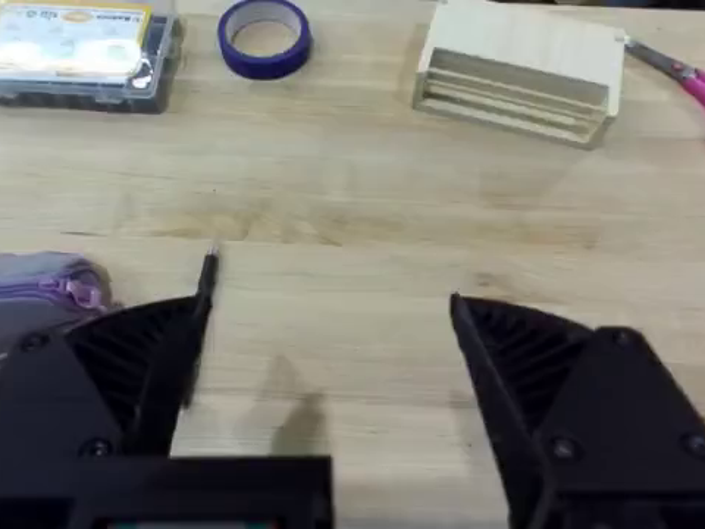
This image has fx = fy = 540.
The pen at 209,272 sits 0.455 m from the camera.
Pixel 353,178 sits 0.508 m from the camera.
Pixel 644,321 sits 0.464 m from the camera.
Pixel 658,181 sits 0.522 m from the camera.
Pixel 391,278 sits 0.470 m from the camera.
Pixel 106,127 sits 0.520 m from the camera.
